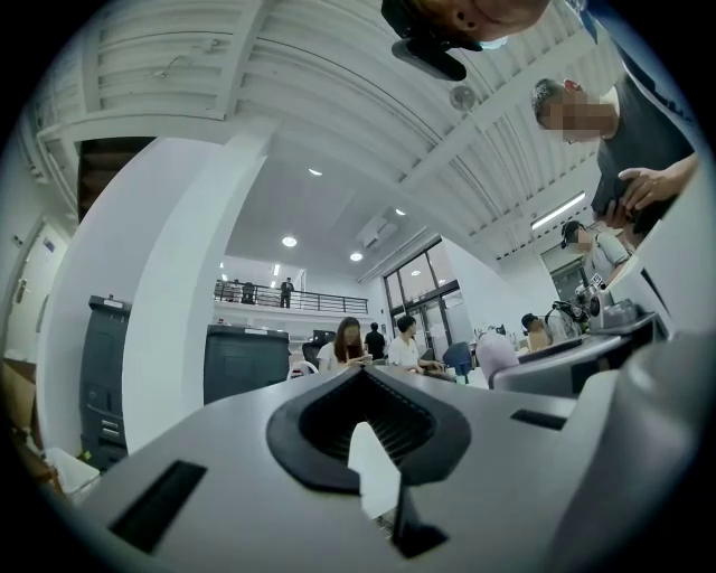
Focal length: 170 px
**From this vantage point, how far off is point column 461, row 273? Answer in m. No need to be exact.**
4.3

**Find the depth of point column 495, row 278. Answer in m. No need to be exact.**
3.6

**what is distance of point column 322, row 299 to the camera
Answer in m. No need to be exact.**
6.2

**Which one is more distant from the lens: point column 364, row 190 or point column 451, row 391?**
point column 364, row 190

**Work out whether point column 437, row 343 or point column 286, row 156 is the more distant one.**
point column 437, row 343

